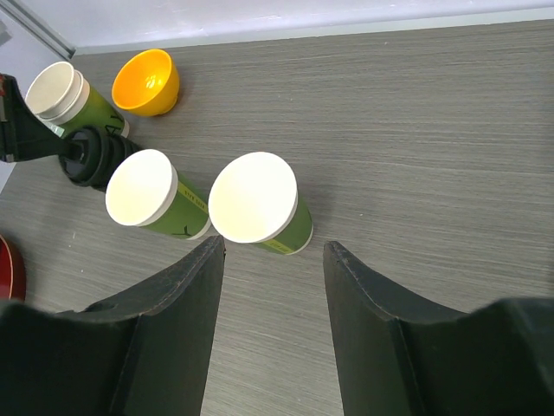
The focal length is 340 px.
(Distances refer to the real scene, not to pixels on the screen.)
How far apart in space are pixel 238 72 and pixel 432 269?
39.7 cm

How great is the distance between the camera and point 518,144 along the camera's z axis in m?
0.348

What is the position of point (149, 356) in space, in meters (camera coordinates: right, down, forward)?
(-0.025, 0.029, 0.065)

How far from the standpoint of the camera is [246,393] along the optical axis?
0.355 metres

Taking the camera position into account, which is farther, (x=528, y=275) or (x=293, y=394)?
(x=293, y=394)

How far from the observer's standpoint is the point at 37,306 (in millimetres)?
503

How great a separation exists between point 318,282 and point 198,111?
327 millimetres

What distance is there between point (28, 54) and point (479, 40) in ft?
2.774

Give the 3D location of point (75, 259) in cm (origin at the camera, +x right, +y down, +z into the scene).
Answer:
(-30.7, 7.9, 51.0)

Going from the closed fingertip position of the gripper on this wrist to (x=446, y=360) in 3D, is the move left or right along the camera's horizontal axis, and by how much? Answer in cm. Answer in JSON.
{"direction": "right", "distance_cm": 2.7}

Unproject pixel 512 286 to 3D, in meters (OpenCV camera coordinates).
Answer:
(0.215, 0.072, 0.307)

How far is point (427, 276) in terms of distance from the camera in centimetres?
33.5

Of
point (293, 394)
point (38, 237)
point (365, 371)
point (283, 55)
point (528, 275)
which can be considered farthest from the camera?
point (38, 237)

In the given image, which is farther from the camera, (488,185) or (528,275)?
(488,185)

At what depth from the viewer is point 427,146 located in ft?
1.251

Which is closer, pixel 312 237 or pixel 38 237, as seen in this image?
pixel 312 237

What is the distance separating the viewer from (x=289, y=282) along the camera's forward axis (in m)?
0.381

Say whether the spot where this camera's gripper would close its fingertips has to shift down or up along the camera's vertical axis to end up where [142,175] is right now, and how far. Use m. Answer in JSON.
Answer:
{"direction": "up", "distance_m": 0.053}

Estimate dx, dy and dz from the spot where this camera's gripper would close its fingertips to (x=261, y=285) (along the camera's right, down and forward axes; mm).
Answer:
(-16, 72, 243)

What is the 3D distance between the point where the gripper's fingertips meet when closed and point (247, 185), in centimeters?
17.5

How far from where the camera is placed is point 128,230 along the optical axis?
0.493 m

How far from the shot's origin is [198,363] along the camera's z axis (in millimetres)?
106

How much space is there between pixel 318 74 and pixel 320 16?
4.38 inches

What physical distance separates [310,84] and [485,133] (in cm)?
22.8

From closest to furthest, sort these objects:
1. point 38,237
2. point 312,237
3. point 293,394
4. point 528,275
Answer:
1. point 528,275
2. point 293,394
3. point 312,237
4. point 38,237

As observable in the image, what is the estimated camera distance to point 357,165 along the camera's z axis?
15.87 inches

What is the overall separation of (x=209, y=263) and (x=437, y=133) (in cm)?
35.0
